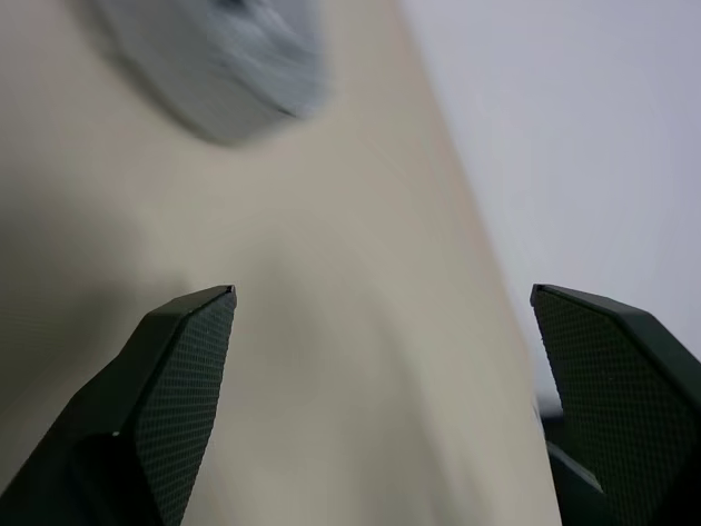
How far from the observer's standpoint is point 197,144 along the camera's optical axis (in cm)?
14.3

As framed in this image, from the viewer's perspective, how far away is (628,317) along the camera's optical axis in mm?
73

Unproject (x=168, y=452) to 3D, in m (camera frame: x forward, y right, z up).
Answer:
(0.066, -0.028, -0.029)

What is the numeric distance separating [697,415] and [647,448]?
0.46 inches

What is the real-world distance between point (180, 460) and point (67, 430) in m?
0.019

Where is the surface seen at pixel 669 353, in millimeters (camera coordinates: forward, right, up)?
(66, 48, -14)

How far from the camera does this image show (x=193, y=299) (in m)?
0.086

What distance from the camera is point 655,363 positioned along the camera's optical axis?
0.064 m

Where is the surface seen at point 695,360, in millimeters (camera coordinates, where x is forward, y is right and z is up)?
(65, 52, -15)

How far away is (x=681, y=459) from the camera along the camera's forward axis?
5.9 centimetres

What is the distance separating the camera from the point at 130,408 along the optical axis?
5.8 centimetres

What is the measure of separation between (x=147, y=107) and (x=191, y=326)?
8.3 centimetres

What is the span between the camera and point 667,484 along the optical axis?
0.062m

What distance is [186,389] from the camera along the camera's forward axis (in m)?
0.073

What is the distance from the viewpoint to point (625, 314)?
0.243 ft
